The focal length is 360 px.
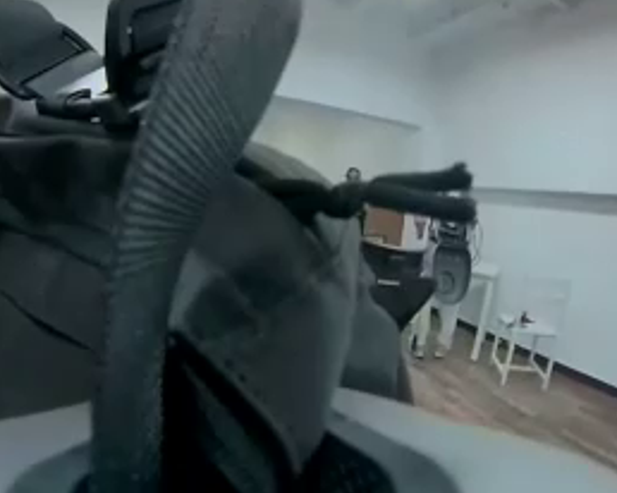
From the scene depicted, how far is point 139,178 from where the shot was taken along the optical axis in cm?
6.2

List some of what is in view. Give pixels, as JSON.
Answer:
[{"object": "flat webbing strap", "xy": [187, 183]}]

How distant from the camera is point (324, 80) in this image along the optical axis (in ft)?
11.10

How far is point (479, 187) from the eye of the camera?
357.6cm

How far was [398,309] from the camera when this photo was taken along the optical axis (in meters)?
1.65

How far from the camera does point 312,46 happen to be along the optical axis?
10.745ft
